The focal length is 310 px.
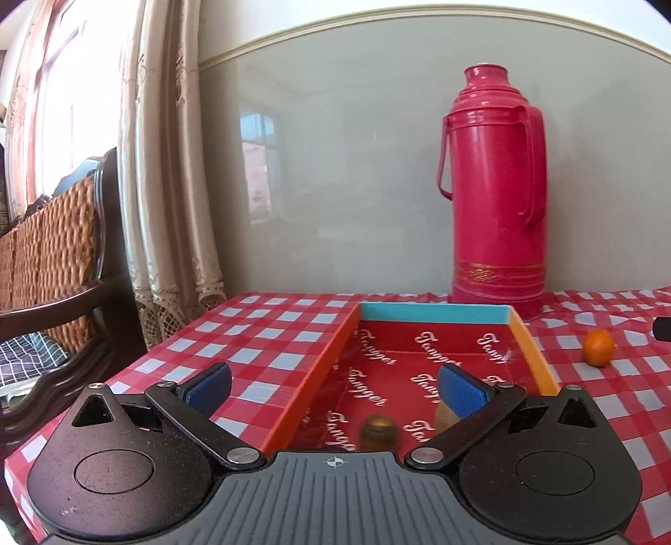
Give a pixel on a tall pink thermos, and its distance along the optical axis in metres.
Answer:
(497, 193), 0.335 metres

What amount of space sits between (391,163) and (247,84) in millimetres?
349

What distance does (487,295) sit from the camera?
378mm

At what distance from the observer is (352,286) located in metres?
0.59

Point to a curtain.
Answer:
[168,168]

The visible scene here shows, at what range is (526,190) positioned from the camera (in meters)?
0.31

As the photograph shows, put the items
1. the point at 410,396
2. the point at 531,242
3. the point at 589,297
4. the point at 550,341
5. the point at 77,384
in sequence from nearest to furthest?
the point at 410,396 < the point at 550,341 < the point at 531,242 < the point at 589,297 < the point at 77,384

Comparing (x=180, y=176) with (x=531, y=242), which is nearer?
(x=531, y=242)

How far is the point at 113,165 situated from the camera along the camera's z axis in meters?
0.55

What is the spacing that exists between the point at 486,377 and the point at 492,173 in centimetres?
24.0

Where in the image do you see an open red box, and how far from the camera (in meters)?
(538, 358), 0.190 meters

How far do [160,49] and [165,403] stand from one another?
70.7cm

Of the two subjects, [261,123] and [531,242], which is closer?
[531,242]

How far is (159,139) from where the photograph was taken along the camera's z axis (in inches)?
18.98

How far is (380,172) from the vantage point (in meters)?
0.51

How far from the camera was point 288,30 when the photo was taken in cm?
46.7

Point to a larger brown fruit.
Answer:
(445, 417)

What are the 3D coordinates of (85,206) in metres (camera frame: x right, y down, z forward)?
(-0.618, -0.205, 0.568)

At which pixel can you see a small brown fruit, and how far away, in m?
[378, 430], 0.194 m

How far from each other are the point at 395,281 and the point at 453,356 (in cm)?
26.3

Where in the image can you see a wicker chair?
(50, 252)

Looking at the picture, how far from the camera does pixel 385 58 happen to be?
44.4 centimetres

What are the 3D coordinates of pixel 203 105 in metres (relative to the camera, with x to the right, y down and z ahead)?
(-0.298, -0.414, 0.567)
